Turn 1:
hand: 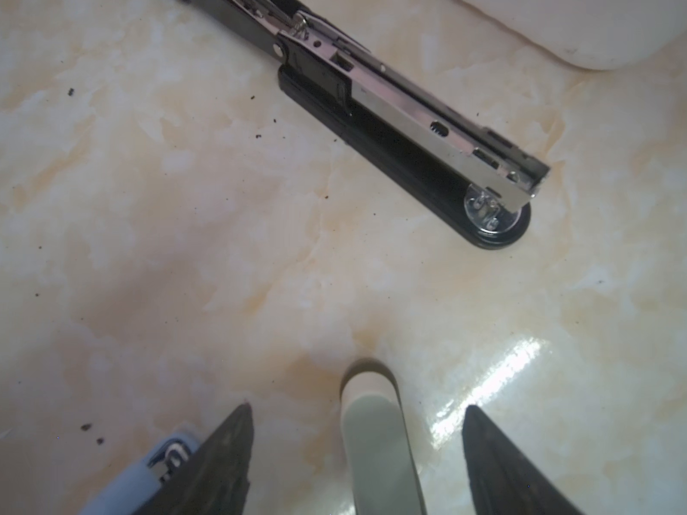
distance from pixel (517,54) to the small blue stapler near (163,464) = 25.7 centimetres.
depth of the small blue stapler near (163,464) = 12.3 centimetres.
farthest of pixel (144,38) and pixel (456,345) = Pixel (144,38).
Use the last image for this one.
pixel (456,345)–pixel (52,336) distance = 19.8 centimetres.
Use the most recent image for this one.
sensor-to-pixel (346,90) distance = 13.6 centimetres.
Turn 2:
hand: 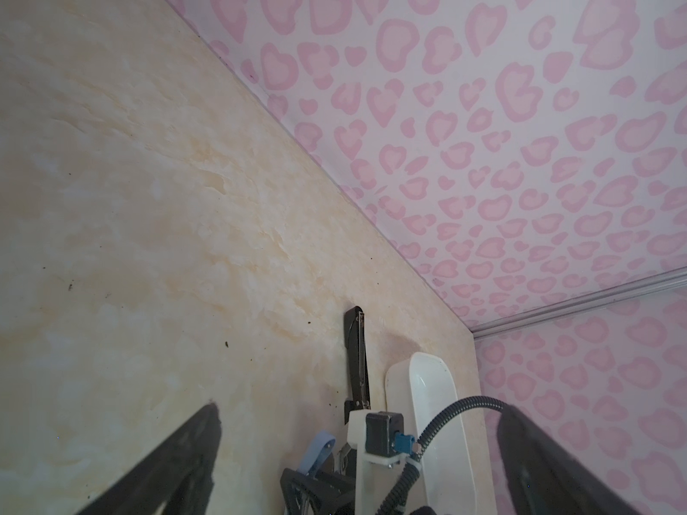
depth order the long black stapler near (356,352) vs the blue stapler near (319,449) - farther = The long black stapler.
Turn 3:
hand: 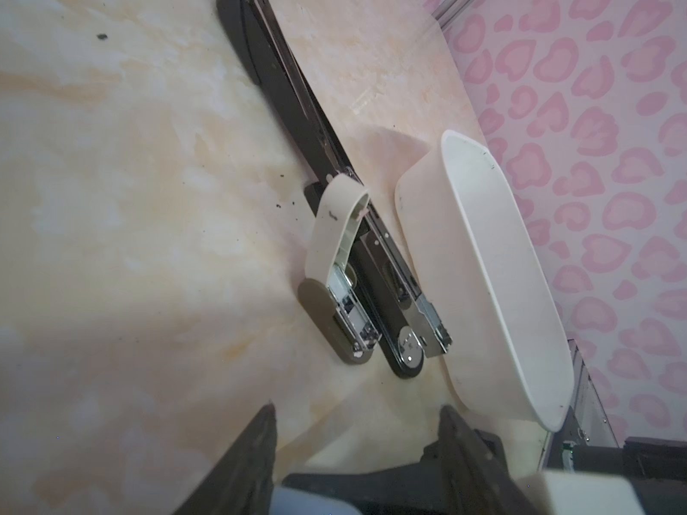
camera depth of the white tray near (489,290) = 20.4 centimetres.
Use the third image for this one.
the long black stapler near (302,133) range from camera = 19.6 centimetres.
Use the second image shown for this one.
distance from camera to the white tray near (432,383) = 58.9 centimetres.
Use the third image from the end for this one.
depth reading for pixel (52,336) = 14.8 centimetres.
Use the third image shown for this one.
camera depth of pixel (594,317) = 56.2 centimetres.
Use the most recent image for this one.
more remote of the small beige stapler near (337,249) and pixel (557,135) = Pixel (557,135).
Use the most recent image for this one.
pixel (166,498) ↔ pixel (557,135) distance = 73.8 centimetres.
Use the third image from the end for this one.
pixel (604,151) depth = 14.7 centimetres.
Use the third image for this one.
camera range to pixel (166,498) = 11.1 centimetres.
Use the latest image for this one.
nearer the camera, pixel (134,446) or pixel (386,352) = Pixel (134,446).
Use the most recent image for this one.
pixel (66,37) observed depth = 13.7 centimetres.
